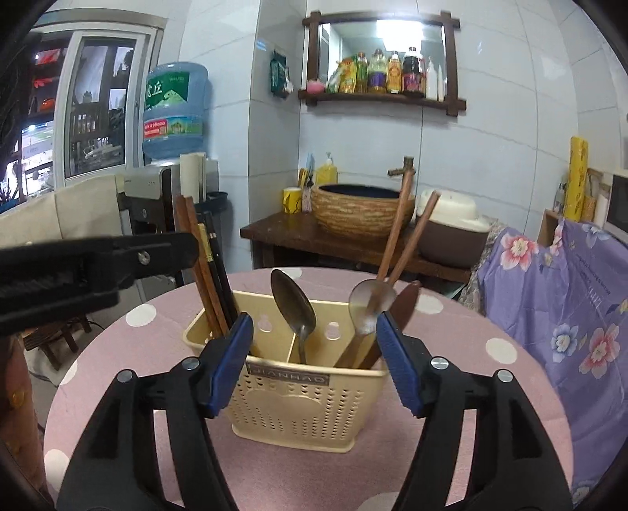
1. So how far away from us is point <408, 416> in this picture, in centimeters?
23 centimeters.
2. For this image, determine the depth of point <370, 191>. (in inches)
39 inches.
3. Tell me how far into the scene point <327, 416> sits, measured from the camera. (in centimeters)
16 centimeters.
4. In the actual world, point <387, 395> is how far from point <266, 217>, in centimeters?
87 centimeters.
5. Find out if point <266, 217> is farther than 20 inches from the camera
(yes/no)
Yes.
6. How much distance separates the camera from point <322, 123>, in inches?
41 inches.
